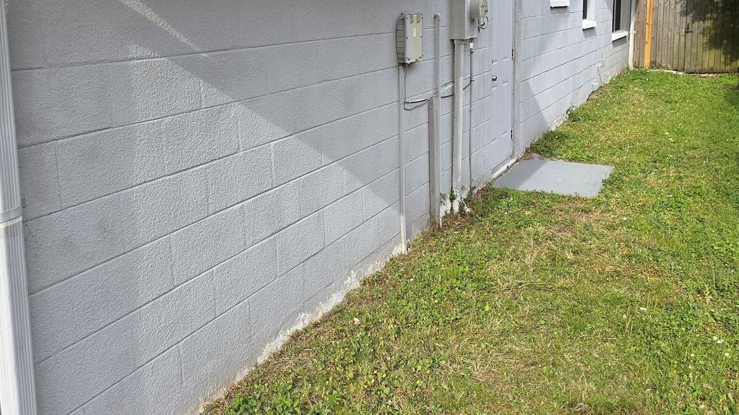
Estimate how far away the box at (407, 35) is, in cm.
394.6
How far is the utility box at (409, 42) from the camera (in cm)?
394.6
